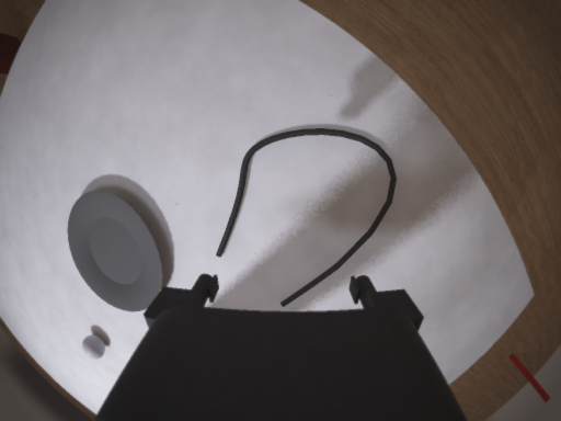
Prompt: So which is further, point (310,31) or the plate at (114,251)? Tell me briefly.
Response: It's the plate at (114,251).

Prompt: Give me the depth of the ball at (93,346). Tell me briefly.
Response: I'd say 10.0 inches.

Prompt: For point (402,217) and point (447,346), whose distance to the camera is larger? Tell me briefly.
Response: I think point (447,346).

Prompt: Is point (171,144) out past 5.2 inches from the camera? (yes/no)
Response: yes

Prompt: What depth would a depth sensor at the camera report for point (323,227)? Tell me briefly.
Response: The depth is 8.9 inches.

